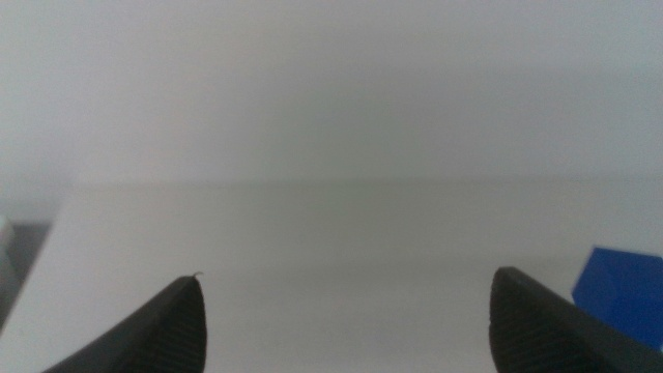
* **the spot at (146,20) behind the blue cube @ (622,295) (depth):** 18.5 cm
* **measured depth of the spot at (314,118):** 60.8 cm
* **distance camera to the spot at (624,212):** 67.4 cm
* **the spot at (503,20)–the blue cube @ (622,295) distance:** 37.3 cm
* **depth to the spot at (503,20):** 57.3 cm
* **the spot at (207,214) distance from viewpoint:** 59.4 cm
